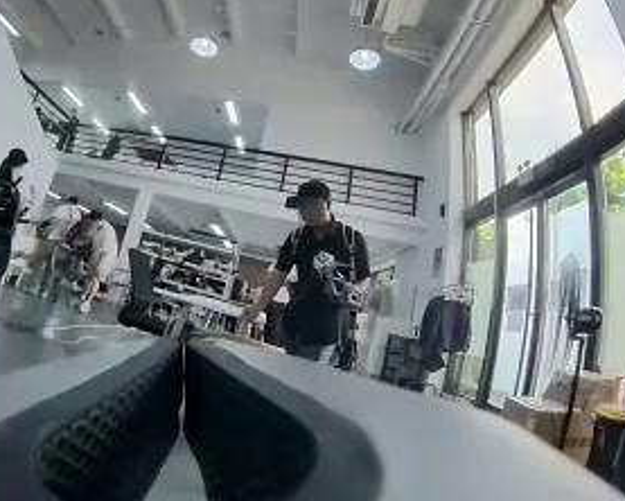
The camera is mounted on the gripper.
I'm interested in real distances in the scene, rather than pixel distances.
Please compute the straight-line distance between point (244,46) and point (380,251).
Approx. 17.1 feet
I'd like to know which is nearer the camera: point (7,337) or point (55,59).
Point (7,337)
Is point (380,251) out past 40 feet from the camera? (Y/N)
N
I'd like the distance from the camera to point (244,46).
Approx. 20.8 feet
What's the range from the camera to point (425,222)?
Approx. 21.3 feet
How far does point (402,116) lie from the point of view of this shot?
Approx. 22.9 feet
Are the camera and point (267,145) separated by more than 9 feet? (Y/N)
Y
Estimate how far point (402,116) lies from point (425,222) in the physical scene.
Approx. 7.4 feet
